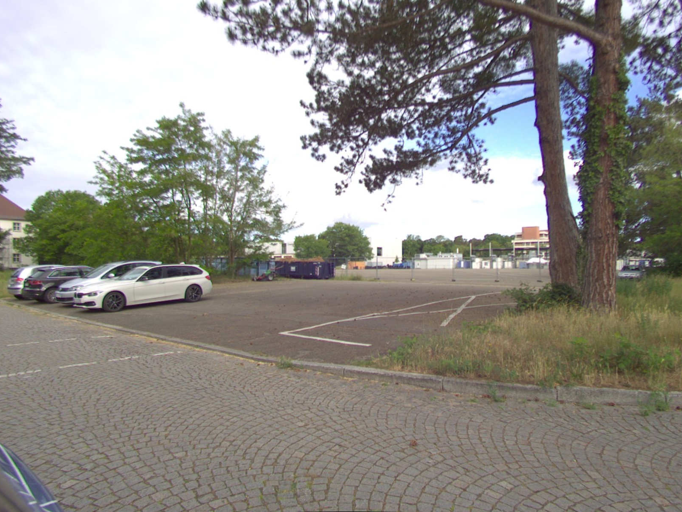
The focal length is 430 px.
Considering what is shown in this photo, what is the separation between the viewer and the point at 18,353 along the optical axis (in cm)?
758

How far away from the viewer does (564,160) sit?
10547 millimetres

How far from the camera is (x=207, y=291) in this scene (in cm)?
1654

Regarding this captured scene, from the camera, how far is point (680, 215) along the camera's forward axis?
1284 inches

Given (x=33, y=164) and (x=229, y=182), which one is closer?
(x=229, y=182)

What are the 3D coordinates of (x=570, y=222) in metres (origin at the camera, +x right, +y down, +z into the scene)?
(5.63, -0.80, 10.32)

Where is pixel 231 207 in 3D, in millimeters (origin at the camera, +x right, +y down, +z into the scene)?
(-7404, -3179, 28948)

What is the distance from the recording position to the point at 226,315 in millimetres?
12478

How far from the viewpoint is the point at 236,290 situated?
22.5 m

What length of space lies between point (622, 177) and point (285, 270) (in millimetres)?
33189

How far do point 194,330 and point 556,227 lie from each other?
917 centimetres

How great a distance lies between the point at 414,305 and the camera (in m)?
13.8

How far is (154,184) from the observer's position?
25.9 metres

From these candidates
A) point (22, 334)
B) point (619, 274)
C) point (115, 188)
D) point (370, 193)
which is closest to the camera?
point (619, 274)

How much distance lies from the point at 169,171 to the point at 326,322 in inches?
716

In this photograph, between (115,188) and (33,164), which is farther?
(33,164)

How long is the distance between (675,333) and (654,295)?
5833 millimetres

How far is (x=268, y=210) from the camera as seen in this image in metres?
28.4

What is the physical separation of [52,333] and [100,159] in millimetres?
17970

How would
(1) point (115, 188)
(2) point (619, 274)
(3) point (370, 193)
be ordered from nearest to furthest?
(2) point (619, 274)
(3) point (370, 193)
(1) point (115, 188)

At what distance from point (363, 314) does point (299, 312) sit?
197 cm

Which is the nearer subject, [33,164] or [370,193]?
[370,193]

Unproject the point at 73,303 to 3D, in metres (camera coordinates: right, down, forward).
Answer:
(-8.60, 1.48, 13.88)
